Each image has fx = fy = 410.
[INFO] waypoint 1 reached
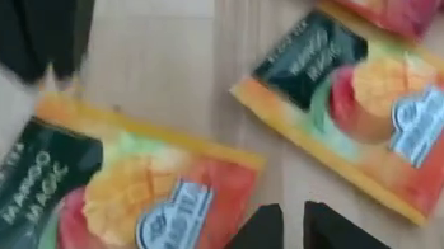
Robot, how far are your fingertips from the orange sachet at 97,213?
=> Estimated at 5.8 cm.
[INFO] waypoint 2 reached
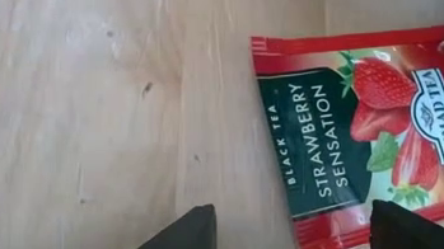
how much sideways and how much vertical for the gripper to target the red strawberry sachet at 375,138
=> 2.8 cm right and 1.3 cm up, roughly.
